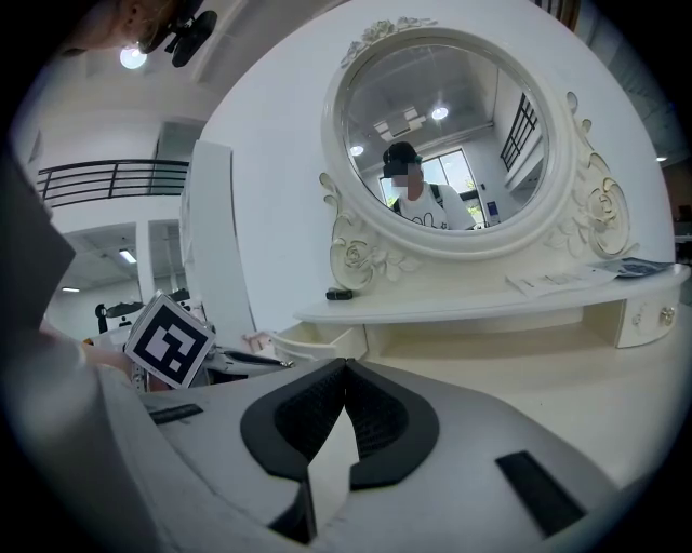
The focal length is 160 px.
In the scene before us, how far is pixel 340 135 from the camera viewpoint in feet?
1.078

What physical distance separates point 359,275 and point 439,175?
0.862 ft

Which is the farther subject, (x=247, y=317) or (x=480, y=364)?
(x=247, y=317)

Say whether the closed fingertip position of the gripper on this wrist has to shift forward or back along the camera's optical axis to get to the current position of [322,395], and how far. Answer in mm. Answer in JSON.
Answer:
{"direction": "back", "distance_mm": 27}

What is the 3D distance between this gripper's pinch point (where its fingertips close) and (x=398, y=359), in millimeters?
187

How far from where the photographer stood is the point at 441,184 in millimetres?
255

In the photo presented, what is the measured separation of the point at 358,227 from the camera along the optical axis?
345mm

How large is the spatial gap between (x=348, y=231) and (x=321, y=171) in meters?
0.214

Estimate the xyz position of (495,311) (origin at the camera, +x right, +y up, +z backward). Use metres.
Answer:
(0.167, -0.040, -0.141)

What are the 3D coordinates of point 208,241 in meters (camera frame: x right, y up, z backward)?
(-0.720, 0.181, -0.700)

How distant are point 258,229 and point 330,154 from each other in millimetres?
480

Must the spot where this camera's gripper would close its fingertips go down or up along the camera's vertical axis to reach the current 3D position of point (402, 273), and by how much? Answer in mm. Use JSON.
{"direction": "up", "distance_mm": 57}

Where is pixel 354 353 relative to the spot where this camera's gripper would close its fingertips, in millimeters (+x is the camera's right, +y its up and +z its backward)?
(21, -69, -134)

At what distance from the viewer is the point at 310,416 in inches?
2.76

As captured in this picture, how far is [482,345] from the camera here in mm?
203

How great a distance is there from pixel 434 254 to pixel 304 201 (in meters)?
0.399

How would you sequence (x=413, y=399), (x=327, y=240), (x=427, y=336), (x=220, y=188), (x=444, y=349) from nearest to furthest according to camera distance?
1. (x=413, y=399)
2. (x=444, y=349)
3. (x=427, y=336)
4. (x=327, y=240)
5. (x=220, y=188)

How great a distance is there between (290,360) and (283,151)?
658mm

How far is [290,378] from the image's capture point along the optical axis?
79 millimetres

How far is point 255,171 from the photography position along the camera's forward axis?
62.9 cm

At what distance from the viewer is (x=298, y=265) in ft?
1.747

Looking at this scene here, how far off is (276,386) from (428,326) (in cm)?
28.7

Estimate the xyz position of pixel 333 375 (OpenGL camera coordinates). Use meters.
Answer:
(-0.007, -0.060, -0.089)

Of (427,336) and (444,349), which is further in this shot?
(427,336)

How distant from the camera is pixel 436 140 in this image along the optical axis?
0.794ft

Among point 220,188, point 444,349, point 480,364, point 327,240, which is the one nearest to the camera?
point 480,364

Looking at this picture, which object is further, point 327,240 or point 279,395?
point 327,240
